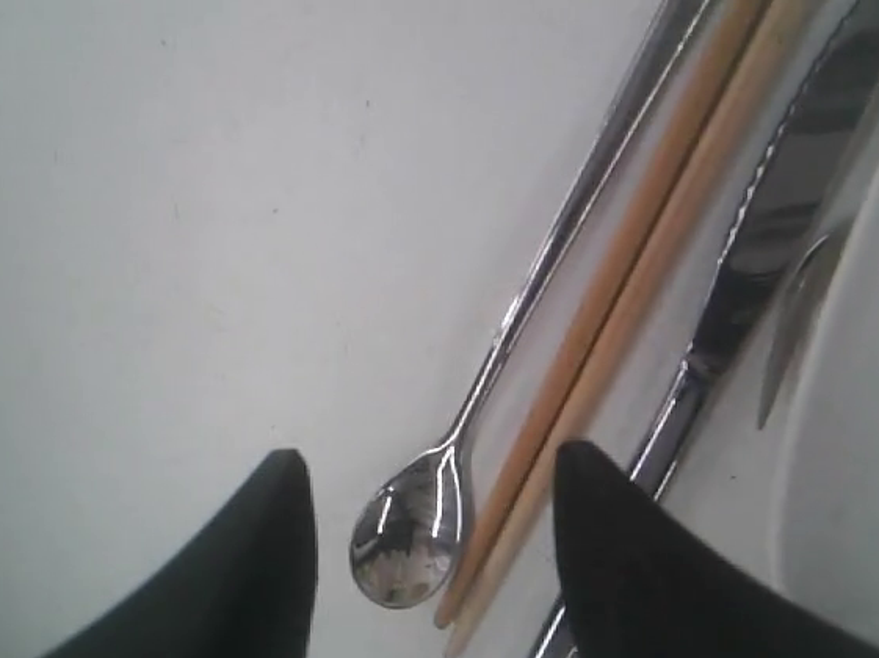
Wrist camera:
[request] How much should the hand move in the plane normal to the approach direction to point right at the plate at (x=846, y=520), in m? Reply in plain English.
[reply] The sideways and vertical offset from the gripper's axis to the plate at (x=846, y=520) is 0.104 metres to the right and 0.032 metres down.
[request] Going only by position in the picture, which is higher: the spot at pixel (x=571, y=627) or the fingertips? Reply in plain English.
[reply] The fingertips are higher in the picture.
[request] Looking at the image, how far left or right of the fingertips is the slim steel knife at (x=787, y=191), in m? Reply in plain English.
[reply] To be in line with the slim steel knife at (x=787, y=191), the fingertips should slide 0.085 metres to the right.
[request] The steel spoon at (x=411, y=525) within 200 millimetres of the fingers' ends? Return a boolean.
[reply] True
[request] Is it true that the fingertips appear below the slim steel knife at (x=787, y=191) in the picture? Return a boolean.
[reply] True.
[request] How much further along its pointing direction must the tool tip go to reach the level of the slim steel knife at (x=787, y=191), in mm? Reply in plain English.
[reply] The forward offset of the slim steel knife at (x=787, y=191) from the gripper's fingertips along the tool axis is 79 millimetres.
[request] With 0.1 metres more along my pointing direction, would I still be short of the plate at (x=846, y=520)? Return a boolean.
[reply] False
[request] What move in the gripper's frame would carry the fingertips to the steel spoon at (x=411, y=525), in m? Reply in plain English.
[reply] Measured from the fingertips in gripper coordinates, the steel spoon at (x=411, y=525) lies 0.002 metres to the left, 0.053 metres down and 0.090 metres forward.
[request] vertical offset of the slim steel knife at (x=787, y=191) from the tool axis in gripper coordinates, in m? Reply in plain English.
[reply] For the arm to point straight at the slim steel knife at (x=787, y=191), its up/down shift in the gripper frame is 0.044 metres up.
